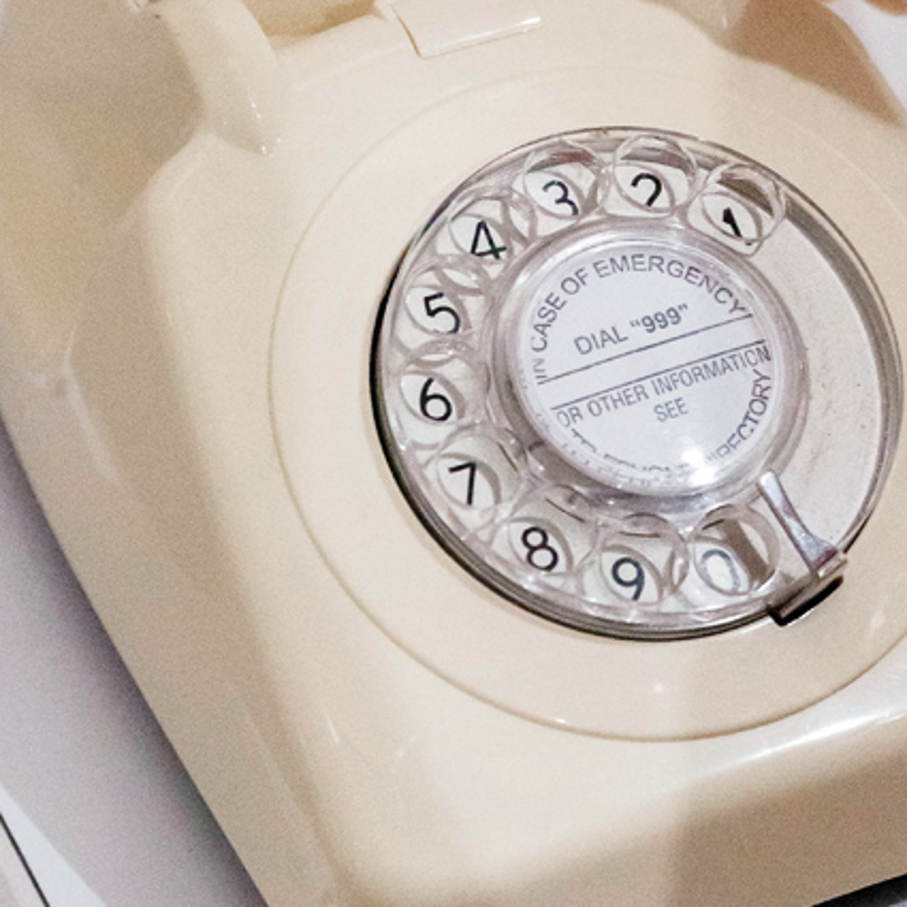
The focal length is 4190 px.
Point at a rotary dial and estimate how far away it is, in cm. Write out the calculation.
Location: (637, 387)
Endpoints: (417, 237), (858, 526)
Size in the image = √((858 − 417)² + (526 − 237)²) = 527 px
Actual size ≈ 7.6 cm
Distance = focal length × actual size ÷ size in the image = 4190 × 7.6 ÷ 527 = 60.4 cm
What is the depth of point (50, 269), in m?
0.641
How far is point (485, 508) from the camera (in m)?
0.592
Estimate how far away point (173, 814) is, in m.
0.612
